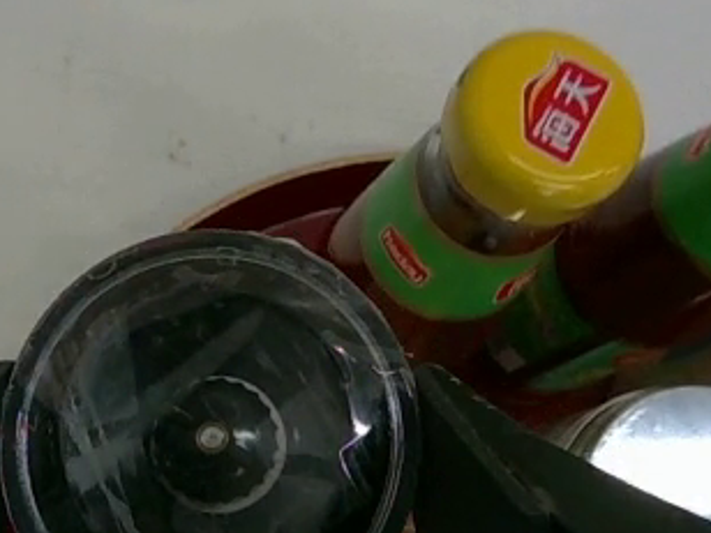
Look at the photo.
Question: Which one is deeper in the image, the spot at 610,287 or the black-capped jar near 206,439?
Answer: The spot at 610,287

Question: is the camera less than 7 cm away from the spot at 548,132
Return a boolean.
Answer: False

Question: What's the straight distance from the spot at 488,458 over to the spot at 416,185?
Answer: 9.1 cm

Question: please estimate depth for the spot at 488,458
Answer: 10.2 cm

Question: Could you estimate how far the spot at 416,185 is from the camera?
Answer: 18.4 cm

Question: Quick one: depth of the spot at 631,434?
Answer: 18.7 cm

